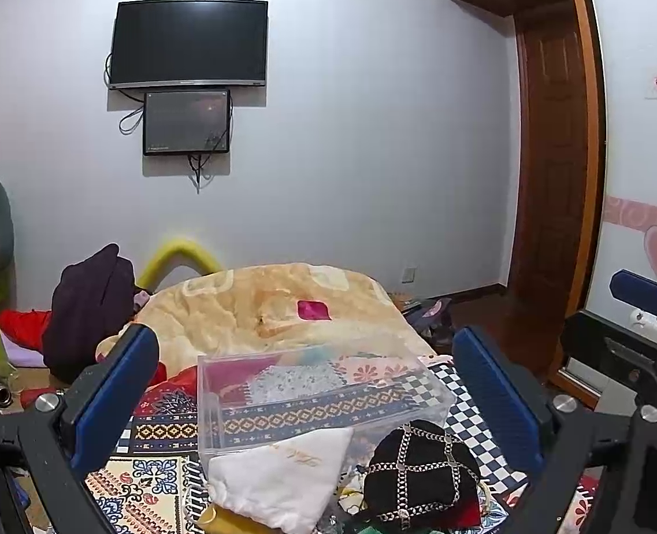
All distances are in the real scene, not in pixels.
* **the point at (445, 410) ↔ the point at (456, 286) distance:** 2.09 m
* **the point at (535, 158) / the point at (378, 416) distance:** 2.22 m
* **true distance the point at (106, 333) to the point at (570, 97):** 2.48 m
* **the point at (106, 333) z distance from camera:** 0.75 m
* **range offset the point at (91, 238) behind the point at (445, 410):** 1.07 m
* **camera range to the point at (378, 416):** 0.42 m
